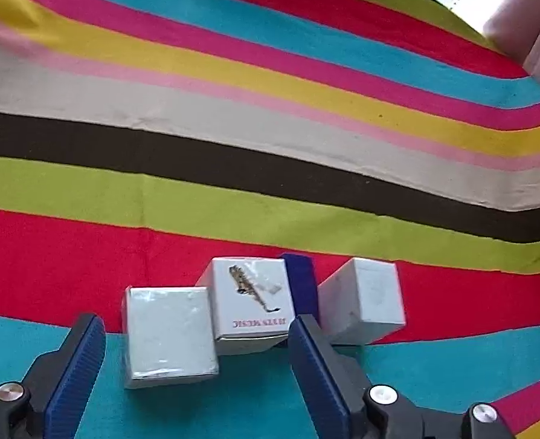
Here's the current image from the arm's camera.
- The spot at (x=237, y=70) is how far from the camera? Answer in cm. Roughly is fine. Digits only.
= 35
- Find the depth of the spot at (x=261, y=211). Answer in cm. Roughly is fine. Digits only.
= 26
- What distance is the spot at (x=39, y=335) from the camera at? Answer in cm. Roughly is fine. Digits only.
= 16
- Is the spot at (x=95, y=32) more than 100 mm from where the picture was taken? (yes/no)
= Yes
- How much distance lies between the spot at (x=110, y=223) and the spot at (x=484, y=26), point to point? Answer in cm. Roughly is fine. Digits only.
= 68
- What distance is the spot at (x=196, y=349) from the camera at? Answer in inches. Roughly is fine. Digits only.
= 6
